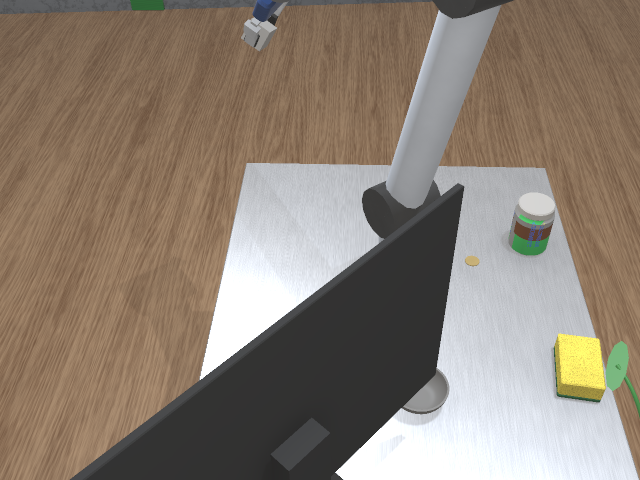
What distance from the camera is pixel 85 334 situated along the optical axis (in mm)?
1935

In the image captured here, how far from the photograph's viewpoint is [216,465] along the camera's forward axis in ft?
1.942

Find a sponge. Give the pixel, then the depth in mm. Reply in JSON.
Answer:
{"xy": [579, 368], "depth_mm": 1018}

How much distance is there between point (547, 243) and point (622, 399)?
2.405 feet

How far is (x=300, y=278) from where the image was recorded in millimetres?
1212

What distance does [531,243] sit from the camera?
1.215 meters

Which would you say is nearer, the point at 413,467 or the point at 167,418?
the point at 167,418

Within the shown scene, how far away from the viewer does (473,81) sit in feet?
9.491

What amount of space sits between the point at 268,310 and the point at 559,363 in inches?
18.15

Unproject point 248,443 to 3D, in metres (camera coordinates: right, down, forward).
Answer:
(-0.063, 0.179, 0.615)

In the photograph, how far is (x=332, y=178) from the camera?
1418mm

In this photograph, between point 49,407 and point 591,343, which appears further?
point 49,407

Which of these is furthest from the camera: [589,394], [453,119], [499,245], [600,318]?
[600,318]

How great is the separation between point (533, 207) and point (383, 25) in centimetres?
230.1

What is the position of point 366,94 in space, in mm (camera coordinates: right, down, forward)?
(188, -589, 2834)

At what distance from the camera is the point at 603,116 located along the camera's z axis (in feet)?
8.804

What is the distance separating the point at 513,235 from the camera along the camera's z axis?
4.045 feet

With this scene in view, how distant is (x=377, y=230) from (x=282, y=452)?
510 mm
